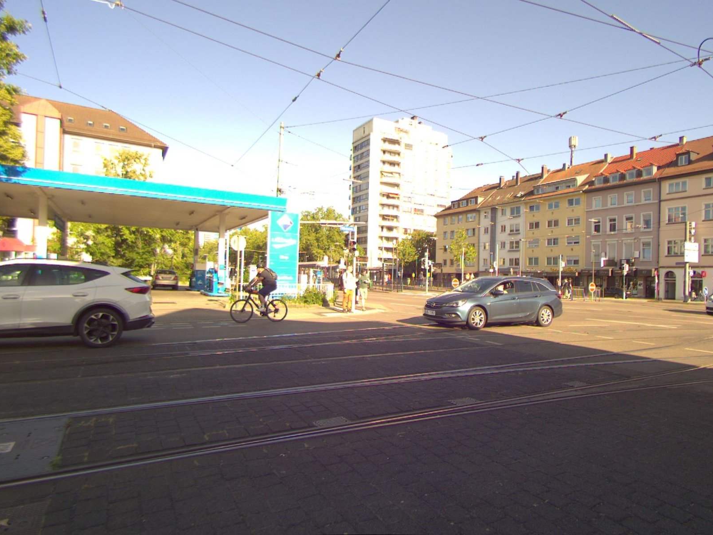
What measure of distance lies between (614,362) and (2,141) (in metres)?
55.6

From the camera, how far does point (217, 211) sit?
2501 cm

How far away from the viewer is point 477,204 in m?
79.2

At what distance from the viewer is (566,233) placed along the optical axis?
210 feet

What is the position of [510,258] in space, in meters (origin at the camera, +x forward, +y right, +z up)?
(75.06, 26.65, 1.53)

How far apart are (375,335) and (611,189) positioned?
60.5 meters

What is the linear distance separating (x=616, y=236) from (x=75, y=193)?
60.0 metres

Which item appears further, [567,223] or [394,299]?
[567,223]

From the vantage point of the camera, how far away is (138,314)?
839 centimetres

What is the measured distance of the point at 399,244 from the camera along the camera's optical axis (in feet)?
241

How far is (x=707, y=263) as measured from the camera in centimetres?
4803

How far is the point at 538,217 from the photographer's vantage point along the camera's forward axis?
68.4 meters

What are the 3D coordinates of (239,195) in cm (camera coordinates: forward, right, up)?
(2260, -597, 349)

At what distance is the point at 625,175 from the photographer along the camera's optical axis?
57.0 m

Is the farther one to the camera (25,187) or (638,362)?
(25,187)

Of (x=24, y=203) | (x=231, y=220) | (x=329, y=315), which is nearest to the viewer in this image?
(x=329, y=315)

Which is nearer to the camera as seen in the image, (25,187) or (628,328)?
(628,328)

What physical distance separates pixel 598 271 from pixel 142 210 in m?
56.5

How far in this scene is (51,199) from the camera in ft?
78.0

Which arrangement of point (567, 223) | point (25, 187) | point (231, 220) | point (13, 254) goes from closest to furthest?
1. point (25, 187)
2. point (231, 220)
3. point (13, 254)
4. point (567, 223)

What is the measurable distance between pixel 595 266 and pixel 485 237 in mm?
22460

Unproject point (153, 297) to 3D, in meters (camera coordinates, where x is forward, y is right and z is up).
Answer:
(8.35, -3.80, -0.54)

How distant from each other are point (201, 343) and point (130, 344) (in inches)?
46.3
